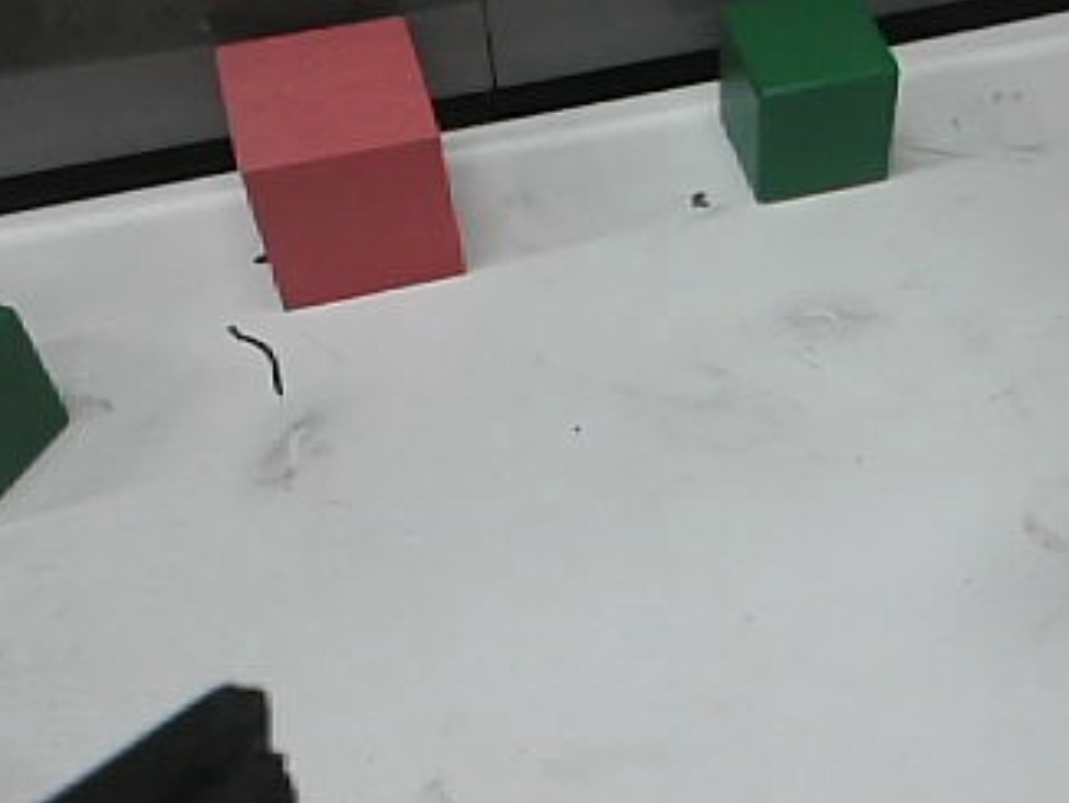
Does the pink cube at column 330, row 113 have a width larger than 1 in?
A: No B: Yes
B

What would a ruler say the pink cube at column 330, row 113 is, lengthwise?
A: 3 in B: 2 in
A

